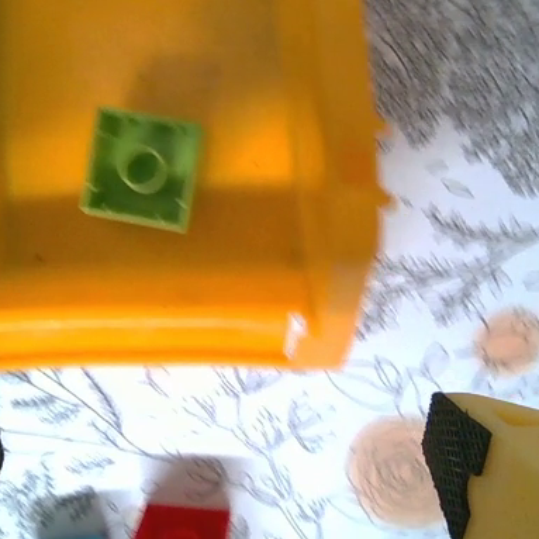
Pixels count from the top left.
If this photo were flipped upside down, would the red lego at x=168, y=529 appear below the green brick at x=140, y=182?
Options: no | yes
no
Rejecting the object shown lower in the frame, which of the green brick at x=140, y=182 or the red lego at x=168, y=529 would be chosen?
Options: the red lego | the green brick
the green brick
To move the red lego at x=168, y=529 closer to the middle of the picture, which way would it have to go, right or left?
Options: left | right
right
